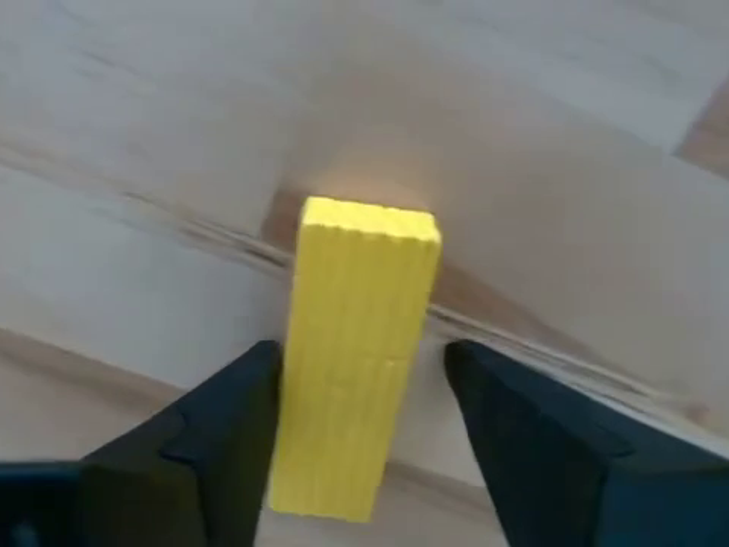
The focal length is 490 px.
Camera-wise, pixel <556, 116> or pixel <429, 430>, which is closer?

pixel <556, 116>

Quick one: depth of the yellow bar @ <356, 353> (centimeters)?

around 8.4 centimeters

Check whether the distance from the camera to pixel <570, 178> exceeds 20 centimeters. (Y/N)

N

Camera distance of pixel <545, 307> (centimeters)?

around 9.7 centimeters

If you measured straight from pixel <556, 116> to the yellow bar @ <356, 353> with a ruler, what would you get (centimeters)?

around 5.1 centimeters

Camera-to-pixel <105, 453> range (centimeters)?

around 5.9 centimeters

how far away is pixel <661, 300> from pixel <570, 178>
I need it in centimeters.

around 3.3 centimeters

